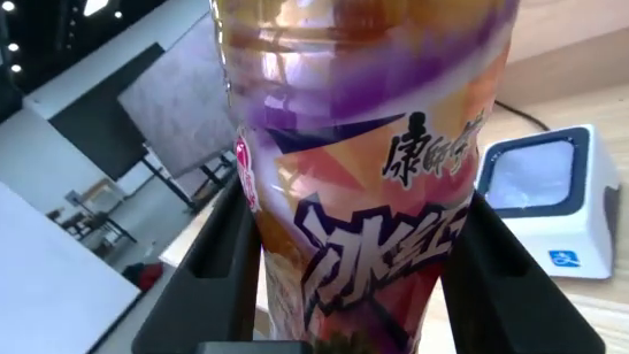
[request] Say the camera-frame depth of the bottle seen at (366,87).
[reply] Approximately 6.0 cm
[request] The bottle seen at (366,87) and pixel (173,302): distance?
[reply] Approximately 5.5 cm
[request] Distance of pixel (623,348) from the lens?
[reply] Approximately 25.0 cm
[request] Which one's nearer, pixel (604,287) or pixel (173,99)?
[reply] Pixel (604,287)
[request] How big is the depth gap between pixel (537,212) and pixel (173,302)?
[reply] Approximately 22.5 cm
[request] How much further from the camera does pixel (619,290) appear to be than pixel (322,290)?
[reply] Approximately 19.1 cm
